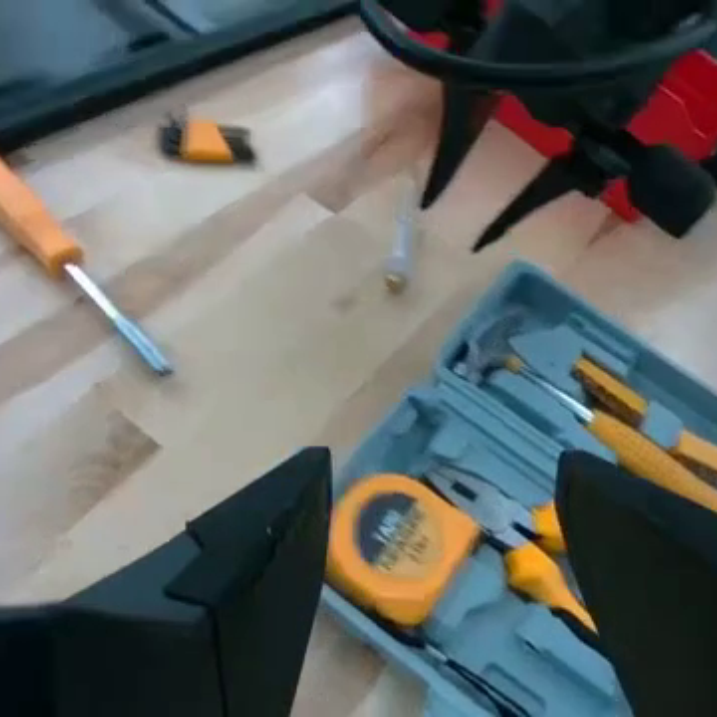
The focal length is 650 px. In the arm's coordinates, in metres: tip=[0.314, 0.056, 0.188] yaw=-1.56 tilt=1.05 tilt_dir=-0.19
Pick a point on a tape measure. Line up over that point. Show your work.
Tape measure: at (403, 536)
Spot straight below the gripper: (268, 701)
Gap right in the image ≈ 0.046 m
Gap up in the image ≈ 0.063 m
Image right, in the arm's axes = (cos(yaw), sin(yaw)) = (cos(-1.56), sin(-1.56)) = (0.011, -1.000)
Image up, in the arm's axes = (-sin(yaw), cos(yaw)) = (1.000, 0.011)
Move = gap right * image right + gap up * image up = 0.046 * (0.011, -1.000) + 0.063 * (1.000, 0.011) = (0.064, -0.045) m
New position = tip + move = (0.314, 0.056) + (0.064, -0.045) = (0.378, 0.011) m
Distance to move = sqrt(0.064^2 + (-0.045)^2) = 0.078 m
Already lined up (within 0.02 m)? 0.078 >= 0.02, so no
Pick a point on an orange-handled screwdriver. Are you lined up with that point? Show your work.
Orange-handled screwdriver: at (8, 200)
Spot straight below the gripper: (268, 701)
Gap right in the image ≈ -0.166 m
Gap up in the image ≈ 0.218 m
Image right, in the arm's axes = (cos(yaw), sin(yaw)) = (cos(-1.56), sin(-1.56)) = (0.011, -1.000)
Image up, in the arm's axes = (-sin(yaw), cos(yaw)) = (1.000, 0.011)
Move = gap right * image right + gap up * image up = -0.166 * (0.011, -1.000) + 0.218 * (1.000, 0.011) = (0.216, 0.168) m
New position = tip + move = (0.314, 0.056) + (0.216, 0.168) = (0.530, 0.224) m
Distance to move = sqrt(0.216^2 + 0.168^2) = 0.274 m
Lined up (within 0.02 m)? 0.274 >= 0.02, so no
